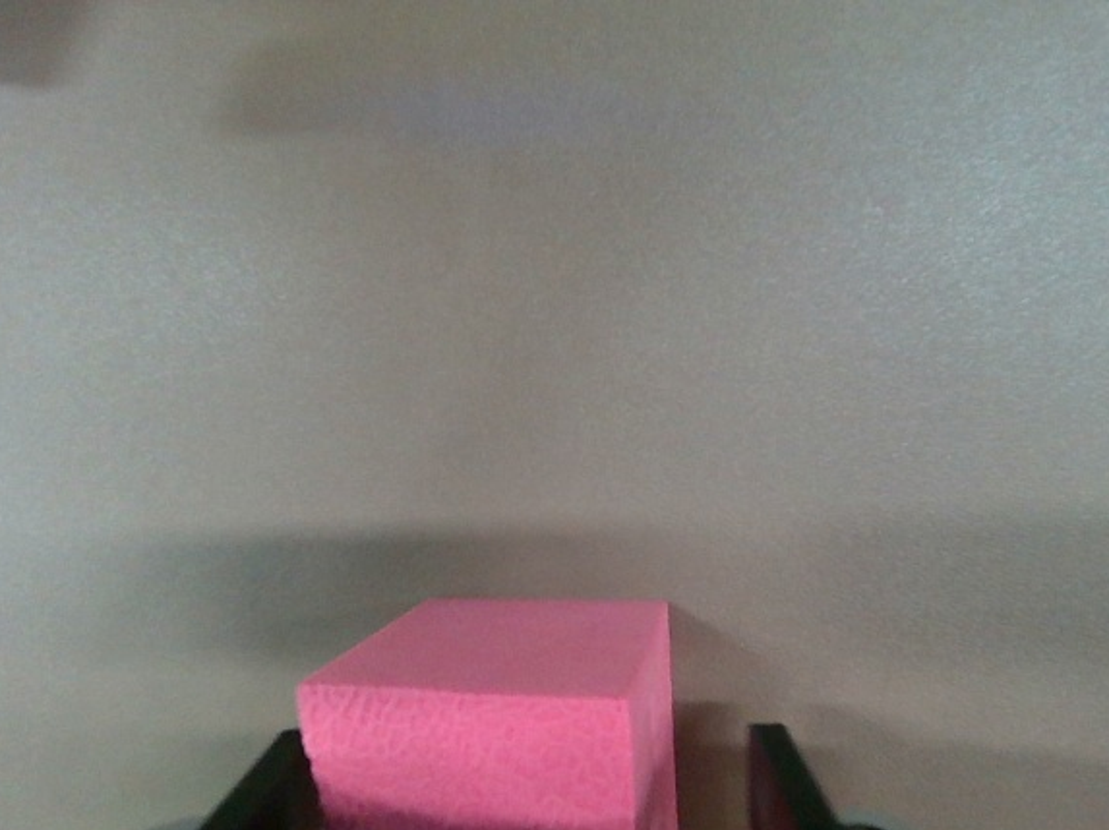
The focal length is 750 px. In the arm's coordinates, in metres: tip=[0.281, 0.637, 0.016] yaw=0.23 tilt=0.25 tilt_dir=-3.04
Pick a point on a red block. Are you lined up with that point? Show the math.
Red block: at (490, 747)
Where the gripper would land: (538, 739)
Error right in the picture ≈ 0.007 m, after correcting for the viewing angle (in raw pixels, the point is left of the landing spot)
Error up in the picture ≈ 0.019 m
Picture right, in the arm's axes = (cos(yaw), sin(yaw)) = (cos(0.23), sin(0.23)) = (0.974, 0.228)
Picture up, in the arm's axes = (-sin(yaw), cos(yaw)) = (-0.228, 0.974)
Move = error right · picture right + error up · picture up = 0.007 · (0.974, 0.228) + 0.019 · (-0.228, 0.974) = (0.002, 0.020) m
Target = tip + move = (0.281, 0.637) + (0.002, 0.020) = (0.283, 0.657) m
Length of the move = √(0.002² + 0.020²) = 0.02010 m
Lined up (within 0.02 m)? 0.02010 ≥ 0.02, so no
